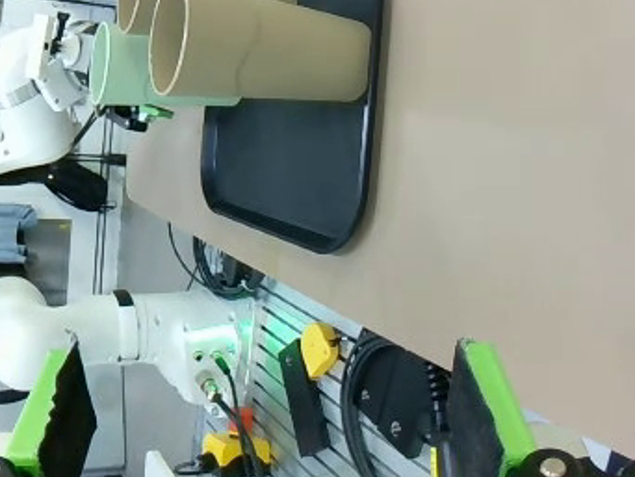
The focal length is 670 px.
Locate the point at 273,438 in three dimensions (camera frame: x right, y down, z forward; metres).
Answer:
(-0.060, 0.295, 0.957)

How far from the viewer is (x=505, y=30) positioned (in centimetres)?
38.9

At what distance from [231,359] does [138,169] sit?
34.6cm

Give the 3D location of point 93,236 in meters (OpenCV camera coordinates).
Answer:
(-1.503, 0.003, 4.364)

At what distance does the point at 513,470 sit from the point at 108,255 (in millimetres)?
4561

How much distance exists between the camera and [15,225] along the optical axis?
3.951 m

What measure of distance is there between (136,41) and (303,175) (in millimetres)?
223

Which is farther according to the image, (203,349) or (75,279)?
(75,279)

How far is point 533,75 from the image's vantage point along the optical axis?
1.220 ft

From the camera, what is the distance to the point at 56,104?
0.775 m

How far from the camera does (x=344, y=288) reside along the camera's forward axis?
1.802ft

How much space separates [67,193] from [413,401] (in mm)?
3764

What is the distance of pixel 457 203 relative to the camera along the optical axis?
0.432m

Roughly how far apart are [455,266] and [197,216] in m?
0.467

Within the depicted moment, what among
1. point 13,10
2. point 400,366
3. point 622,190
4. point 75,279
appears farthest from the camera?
point 75,279

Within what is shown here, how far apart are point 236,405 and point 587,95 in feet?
2.510

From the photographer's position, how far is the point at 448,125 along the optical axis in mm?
440

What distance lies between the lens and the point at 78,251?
4339mm

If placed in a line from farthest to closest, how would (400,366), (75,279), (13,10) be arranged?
(75,279) → (13,10) → (400,366)

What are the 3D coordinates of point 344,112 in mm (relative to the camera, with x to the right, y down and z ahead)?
(23, -103, 546)

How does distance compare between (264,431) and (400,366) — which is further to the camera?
(264,431)

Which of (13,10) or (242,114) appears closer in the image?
(242,114)

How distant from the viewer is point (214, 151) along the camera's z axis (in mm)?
783
